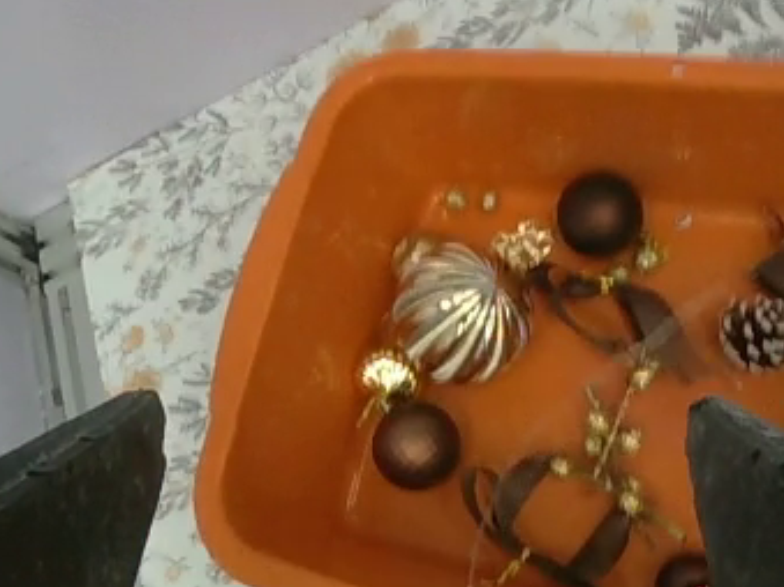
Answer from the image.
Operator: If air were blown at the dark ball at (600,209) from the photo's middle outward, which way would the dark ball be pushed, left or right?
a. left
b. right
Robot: b
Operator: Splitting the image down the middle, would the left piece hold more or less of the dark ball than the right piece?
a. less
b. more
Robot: a
